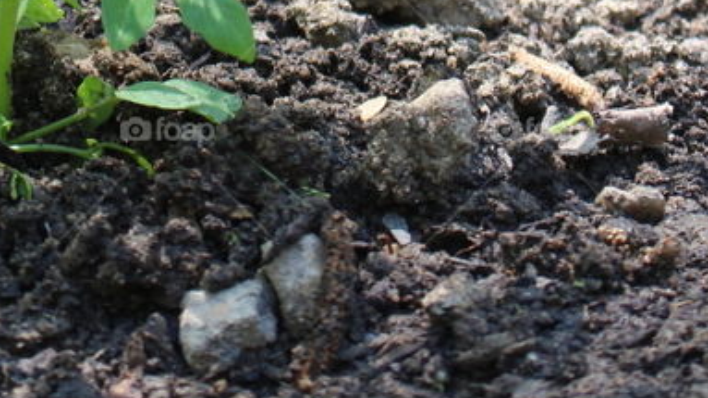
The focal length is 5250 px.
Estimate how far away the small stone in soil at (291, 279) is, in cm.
115.1
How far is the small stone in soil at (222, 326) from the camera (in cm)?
114.3
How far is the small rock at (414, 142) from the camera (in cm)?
117.7
